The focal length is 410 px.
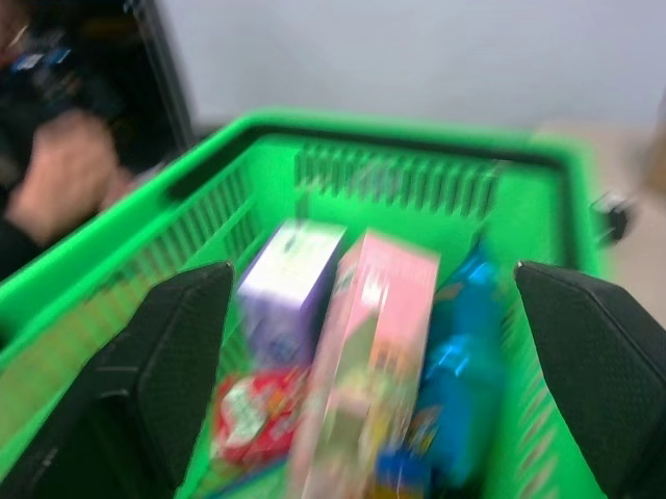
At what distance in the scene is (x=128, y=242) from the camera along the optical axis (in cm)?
25.5

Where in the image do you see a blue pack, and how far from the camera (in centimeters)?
(458, 355), 22.5 centimeters

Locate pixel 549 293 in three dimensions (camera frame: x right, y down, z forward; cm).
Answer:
(4.7, 0.9, 8.9)

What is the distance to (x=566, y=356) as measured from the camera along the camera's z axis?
80 mm

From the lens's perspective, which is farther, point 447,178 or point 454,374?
point 447,178

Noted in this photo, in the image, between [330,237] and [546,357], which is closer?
[546,357]

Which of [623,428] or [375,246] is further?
[375,246]

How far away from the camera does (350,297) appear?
0.247 metres

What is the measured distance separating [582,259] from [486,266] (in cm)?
8.4

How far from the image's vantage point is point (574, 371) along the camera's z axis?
77 millimetres

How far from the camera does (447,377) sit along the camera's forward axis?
21.8cm

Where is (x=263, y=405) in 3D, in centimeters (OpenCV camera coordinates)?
(-5.0, 11.1, 29.1)

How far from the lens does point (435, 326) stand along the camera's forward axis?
0.856 feet

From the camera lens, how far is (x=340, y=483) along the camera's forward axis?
7.72 inches

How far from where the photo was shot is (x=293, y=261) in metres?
0.305

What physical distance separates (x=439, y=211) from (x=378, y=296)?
0.112 meters

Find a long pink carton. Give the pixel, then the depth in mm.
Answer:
(369, 344), 232 mm

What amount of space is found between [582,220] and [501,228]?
8.3 centimetres

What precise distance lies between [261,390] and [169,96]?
82.7cm

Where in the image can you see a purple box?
(286, 282)
